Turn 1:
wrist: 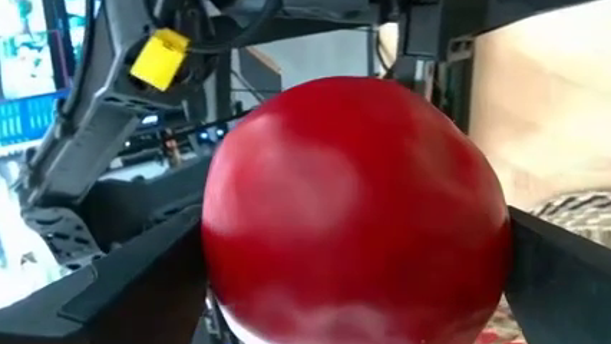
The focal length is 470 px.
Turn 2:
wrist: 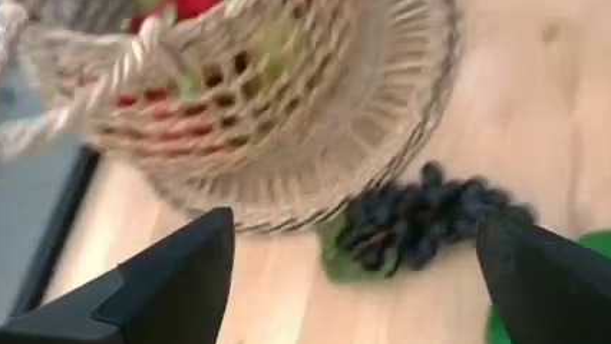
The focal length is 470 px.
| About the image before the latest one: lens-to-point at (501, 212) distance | 4in |
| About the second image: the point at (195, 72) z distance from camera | 11in |
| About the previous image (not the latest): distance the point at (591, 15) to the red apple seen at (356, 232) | 13in |
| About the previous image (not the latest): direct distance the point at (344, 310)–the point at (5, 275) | 197in |
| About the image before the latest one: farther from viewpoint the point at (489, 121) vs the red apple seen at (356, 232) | the point at (489, 121) |
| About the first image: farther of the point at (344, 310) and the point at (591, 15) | the point at (591, 15) |
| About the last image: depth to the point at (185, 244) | 3in |
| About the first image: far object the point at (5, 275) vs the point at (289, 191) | the point at (5, 275) |
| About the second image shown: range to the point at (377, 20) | 18in |
